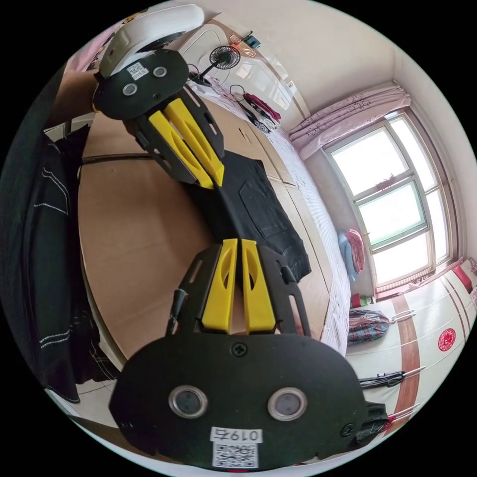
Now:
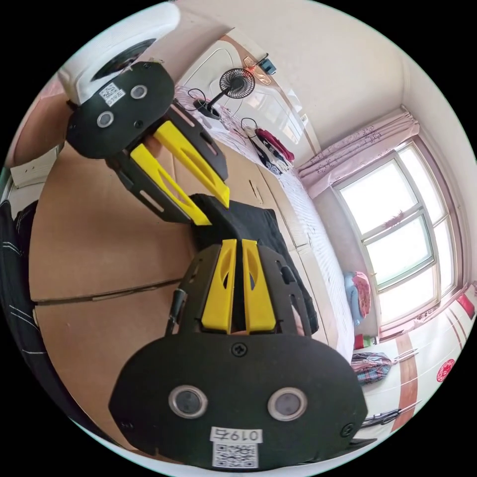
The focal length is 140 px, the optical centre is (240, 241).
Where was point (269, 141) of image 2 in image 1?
[256, 104]
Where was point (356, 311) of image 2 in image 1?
[350, 266]
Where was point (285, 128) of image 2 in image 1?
[275, 97]
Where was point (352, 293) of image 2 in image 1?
[345, 248]
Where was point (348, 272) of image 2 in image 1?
[341, 229]
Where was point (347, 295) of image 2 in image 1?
[340, 250]
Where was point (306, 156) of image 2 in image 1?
[296, 120]
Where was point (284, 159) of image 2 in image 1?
[271, 118]
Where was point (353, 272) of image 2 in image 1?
[346, 230]
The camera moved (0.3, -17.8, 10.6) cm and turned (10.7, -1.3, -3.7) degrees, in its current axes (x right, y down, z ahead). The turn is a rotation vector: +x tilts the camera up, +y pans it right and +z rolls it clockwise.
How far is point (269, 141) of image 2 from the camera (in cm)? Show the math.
Same point in image 1: (256, 104)
Lens distortion: too large to triangulate
Depth by eye ≈ 82.3 cm
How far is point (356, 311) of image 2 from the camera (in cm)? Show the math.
Same point in image 1: (350, 266)
Lens distortion: too large to triangulate
Depth by eye ≈ 124.9 cm
